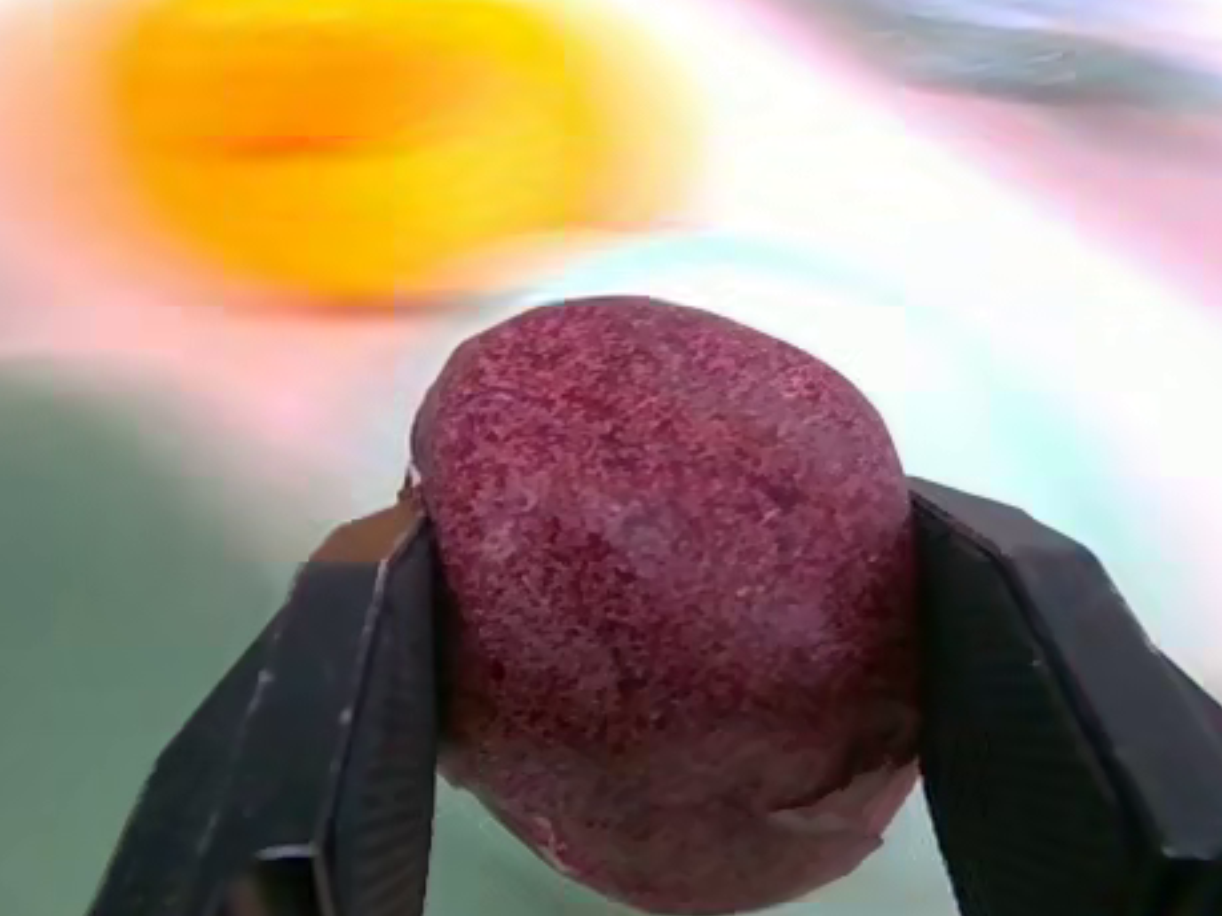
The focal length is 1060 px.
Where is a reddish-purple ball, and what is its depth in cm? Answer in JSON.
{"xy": [661, 493], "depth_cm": 8.3}
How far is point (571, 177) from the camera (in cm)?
33.0
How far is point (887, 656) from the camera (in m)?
0.084
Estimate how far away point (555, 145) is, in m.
0.340
